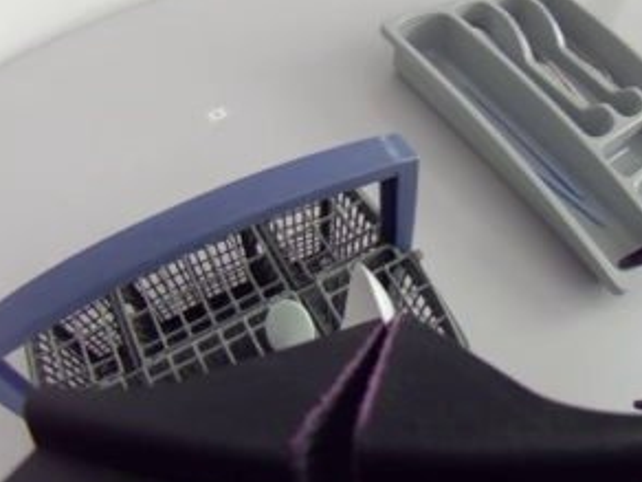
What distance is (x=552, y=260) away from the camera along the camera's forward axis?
403mm

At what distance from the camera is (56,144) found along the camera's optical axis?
47.5 cm

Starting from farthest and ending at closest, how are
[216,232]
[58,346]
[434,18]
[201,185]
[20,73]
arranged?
[20,73]
[434,18]
[201,185]
[58,346]
[216,232]

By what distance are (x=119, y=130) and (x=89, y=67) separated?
0.428ft

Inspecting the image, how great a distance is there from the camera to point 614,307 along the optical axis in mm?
378

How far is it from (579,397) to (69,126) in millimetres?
554

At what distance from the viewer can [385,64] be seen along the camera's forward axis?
1.750ft

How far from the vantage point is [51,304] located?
0.509ft

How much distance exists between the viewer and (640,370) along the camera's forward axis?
34.7 centimetres

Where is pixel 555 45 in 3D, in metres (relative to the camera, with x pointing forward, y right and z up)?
(0.523, 0.279, 0.238)

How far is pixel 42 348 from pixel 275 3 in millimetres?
517

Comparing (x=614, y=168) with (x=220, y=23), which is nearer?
(x=614, y=168)

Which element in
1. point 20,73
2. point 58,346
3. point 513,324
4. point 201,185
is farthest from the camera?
point 20,73

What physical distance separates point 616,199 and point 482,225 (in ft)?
0.444

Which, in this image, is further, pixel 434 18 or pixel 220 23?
pixel 220 23

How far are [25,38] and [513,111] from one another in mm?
635

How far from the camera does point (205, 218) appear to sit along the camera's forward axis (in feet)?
0.553

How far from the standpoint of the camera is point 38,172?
45.6 centimetres

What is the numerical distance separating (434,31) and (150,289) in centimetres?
42.1

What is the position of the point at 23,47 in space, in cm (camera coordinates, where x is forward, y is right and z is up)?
(56.5, -42.6, 24.7)

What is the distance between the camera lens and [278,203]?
17.4 centimetres

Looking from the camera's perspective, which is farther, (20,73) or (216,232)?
(20,73)

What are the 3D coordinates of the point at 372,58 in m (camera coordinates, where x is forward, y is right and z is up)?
(0.538, 0.055, 0.207)
